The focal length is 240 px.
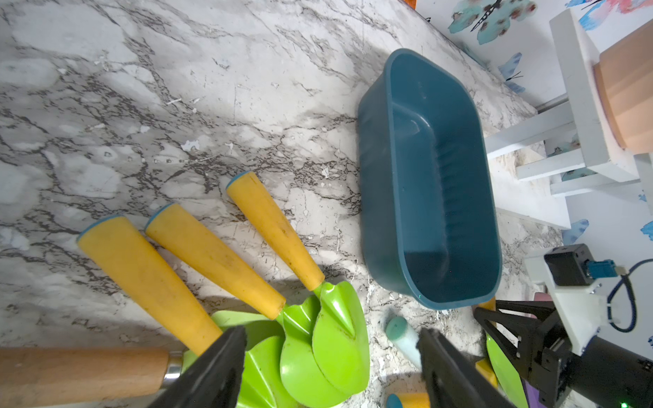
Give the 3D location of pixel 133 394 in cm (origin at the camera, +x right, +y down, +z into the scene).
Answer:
(-10.7, 9.9, 13.1)

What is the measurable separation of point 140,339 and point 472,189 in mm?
346

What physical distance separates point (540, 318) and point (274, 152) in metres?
0.335

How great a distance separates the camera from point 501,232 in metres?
0.408

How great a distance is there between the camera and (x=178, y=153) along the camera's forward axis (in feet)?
0.598

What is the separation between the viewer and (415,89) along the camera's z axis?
295 millimetres

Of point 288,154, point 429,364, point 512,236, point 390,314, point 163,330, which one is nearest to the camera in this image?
point 429,364

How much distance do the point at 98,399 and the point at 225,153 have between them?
15.7cm

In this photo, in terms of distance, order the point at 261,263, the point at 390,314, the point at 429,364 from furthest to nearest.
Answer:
the point at 390,314
the point at 261,263
the point at 429,364

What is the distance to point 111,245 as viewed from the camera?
134 millimetres

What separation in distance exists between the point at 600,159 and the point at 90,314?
0.404m

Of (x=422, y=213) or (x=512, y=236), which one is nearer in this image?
(x=422, y=213)

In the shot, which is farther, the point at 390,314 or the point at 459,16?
the point at 459,16

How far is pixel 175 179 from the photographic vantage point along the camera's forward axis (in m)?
0.177

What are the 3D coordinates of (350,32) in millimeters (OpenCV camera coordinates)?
(31, -208, 305)

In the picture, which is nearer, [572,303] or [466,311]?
[572,303]

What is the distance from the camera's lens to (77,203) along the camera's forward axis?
0.149 m

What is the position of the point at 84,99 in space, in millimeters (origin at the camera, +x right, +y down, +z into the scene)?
(-161, -65, 161)

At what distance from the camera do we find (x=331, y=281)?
226 mm

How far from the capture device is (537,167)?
1.384 ft

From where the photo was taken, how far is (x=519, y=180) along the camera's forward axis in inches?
17.59

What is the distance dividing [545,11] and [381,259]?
1.871 ft

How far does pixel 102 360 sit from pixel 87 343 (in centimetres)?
2.9
